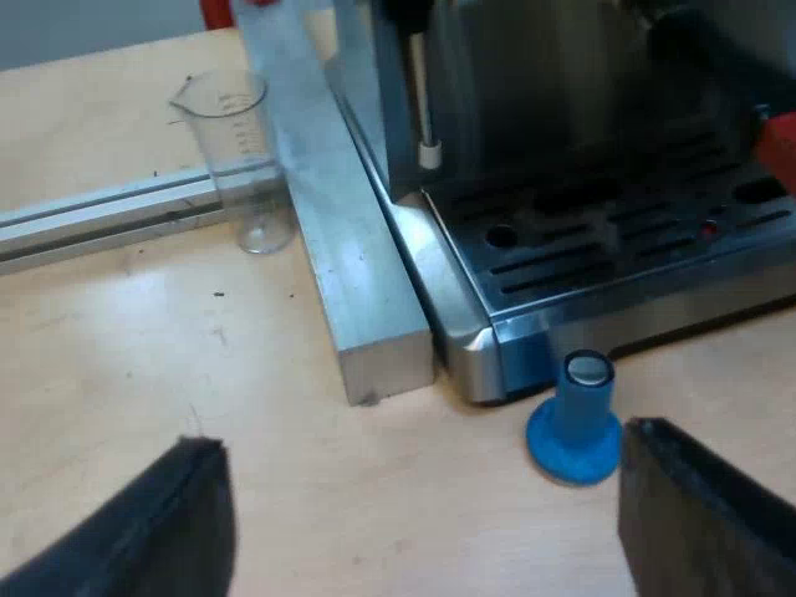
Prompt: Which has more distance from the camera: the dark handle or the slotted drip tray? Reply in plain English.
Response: The slotted drip tray.

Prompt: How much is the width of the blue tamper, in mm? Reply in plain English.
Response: About 46 millimeters, judging by the image.

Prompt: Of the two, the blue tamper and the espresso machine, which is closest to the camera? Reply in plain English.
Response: The blue tamper is nearer.

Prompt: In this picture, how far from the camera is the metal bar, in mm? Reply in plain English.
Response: I'd estimate 445 millimeters.

